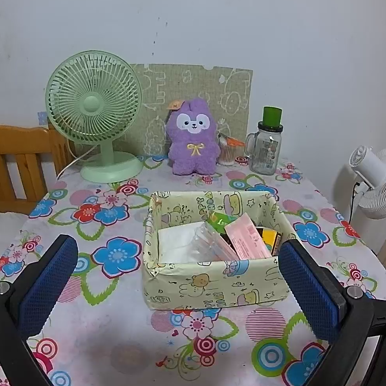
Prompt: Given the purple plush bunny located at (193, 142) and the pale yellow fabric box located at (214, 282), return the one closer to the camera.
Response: pale yellow fabric box

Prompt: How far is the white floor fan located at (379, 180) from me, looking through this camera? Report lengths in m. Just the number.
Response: 0.637

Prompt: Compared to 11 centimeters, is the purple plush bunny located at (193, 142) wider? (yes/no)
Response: Yes.

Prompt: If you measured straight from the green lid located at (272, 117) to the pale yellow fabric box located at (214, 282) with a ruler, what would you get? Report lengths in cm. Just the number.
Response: 48.6

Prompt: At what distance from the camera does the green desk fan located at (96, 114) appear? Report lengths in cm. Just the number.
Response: 48.1

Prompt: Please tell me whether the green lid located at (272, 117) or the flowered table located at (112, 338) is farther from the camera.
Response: green lid

